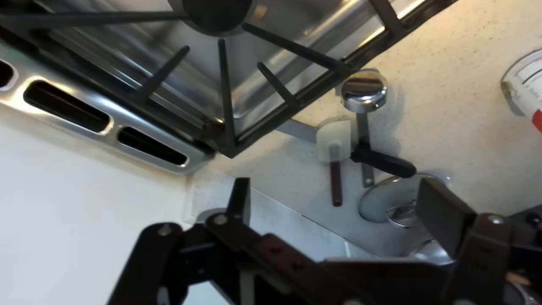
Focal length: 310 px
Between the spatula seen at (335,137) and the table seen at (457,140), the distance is twenty-one centimetres.
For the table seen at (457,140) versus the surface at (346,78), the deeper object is the table seen at (457,140).
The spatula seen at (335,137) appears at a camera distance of forty-six centimetres.
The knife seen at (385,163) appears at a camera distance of fifty-one centimetres.
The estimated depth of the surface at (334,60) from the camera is thirty-three centimetres.
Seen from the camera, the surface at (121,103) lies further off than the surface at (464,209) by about twenty-one centimetres.
